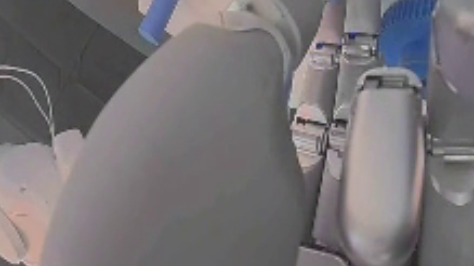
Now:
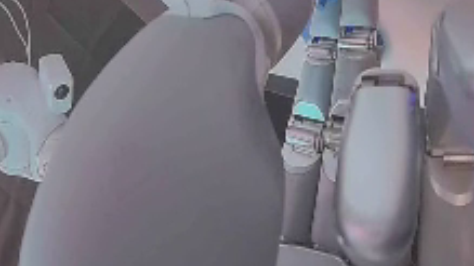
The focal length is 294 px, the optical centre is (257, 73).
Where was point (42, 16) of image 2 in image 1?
[72, 86]
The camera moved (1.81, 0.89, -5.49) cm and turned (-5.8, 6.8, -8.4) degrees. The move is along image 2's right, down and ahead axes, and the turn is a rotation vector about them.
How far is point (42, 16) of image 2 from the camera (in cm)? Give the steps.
In image 1: (72, 86)
Lens distortion: too large to triangulate
Depth by eye ≈ 111.1 cm
